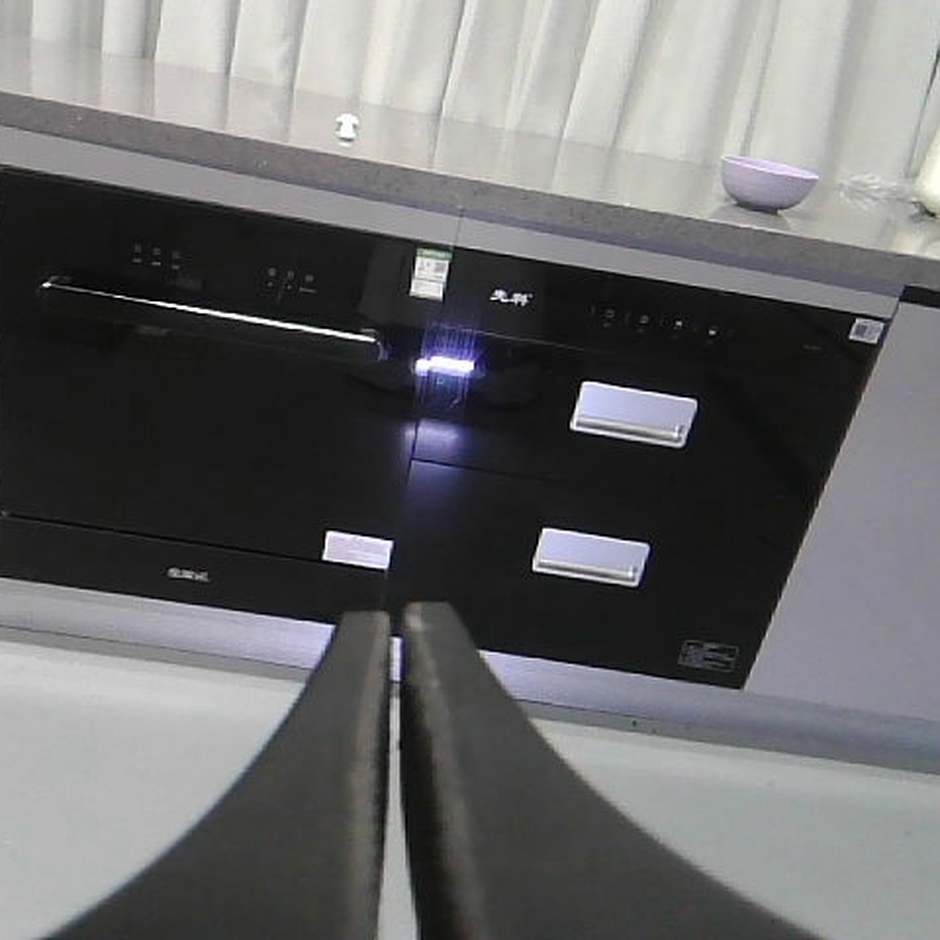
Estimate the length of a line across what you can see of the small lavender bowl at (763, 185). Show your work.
Real span ~ 11.6 cm
Opposite edges: (721, 178), (809, 193)
Apparent span = sqrt((809 - 721)**2 + (193 - 178)**2) = 89 px
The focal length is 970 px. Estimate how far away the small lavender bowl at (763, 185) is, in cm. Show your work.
Depth = focal length * real span / apparent span = 970 * 11.6 / 89 = 126.4 cm
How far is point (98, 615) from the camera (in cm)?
149.8
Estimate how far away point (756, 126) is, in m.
1.791
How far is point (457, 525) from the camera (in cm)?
141.8
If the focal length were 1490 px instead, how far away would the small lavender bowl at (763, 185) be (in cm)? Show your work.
Depth = focal length * real span / apparent span = 1490 * 11.6 / 89 = 194.2 cm
